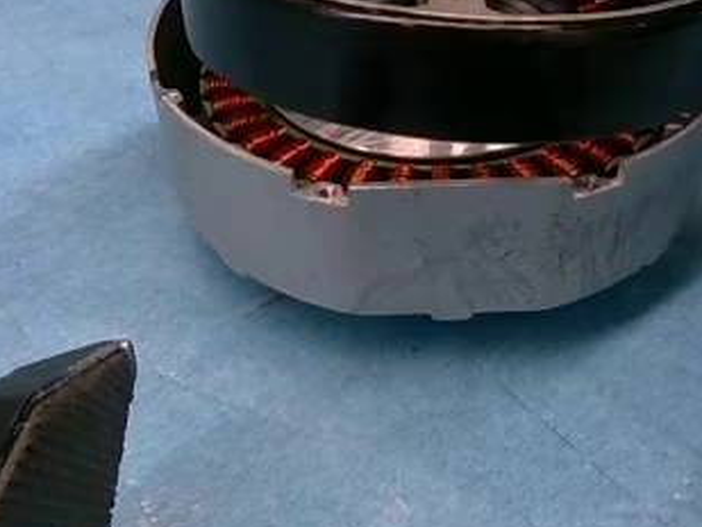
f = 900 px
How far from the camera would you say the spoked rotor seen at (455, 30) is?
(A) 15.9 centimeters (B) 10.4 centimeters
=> B
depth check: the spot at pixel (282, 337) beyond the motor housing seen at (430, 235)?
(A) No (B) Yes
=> B
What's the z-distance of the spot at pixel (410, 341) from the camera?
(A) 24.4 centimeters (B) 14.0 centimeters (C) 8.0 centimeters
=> B
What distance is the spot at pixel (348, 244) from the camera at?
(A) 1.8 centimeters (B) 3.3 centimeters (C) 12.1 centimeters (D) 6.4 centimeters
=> C
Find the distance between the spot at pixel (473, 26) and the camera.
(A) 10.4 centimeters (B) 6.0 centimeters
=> A
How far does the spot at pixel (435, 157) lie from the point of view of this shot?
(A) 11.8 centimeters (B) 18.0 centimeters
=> A
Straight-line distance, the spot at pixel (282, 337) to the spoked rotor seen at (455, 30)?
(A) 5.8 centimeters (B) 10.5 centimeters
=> A
